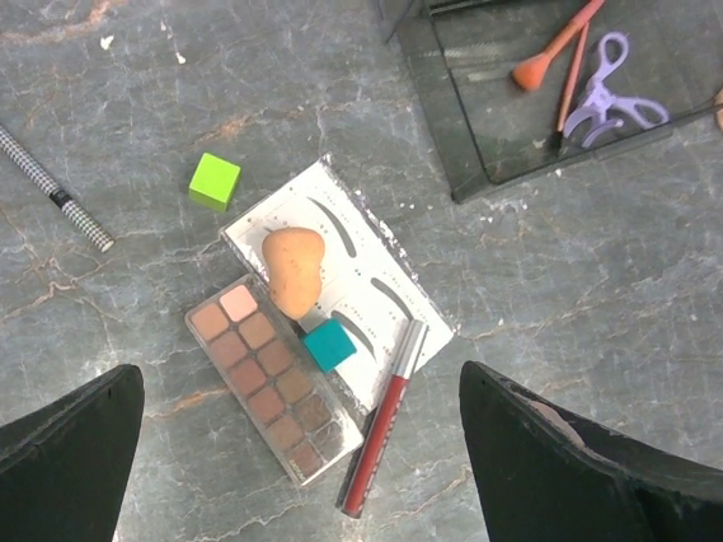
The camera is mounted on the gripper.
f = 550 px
<question>Give the along-axis distance from the fingertip plane to the wider palette @ (243,331). Use inches.</question>
<answer>roughly 5.0 inches</answer>
<question>Relative to where the hand is now, is the wider palette @ (243,331) left or right?</question>
<answer>left</answer>
<question>does the tool need to go right to center on the lilac plastic scissors @ (601,101)
Yes or no?</question>
<answer>yes</answer>
<question>Along the approach direction, how far is the lilac plastic scissors @ (601,101) past the fingertips? Use inches.</question>
<answer>roughly 11.5 inches</answer>
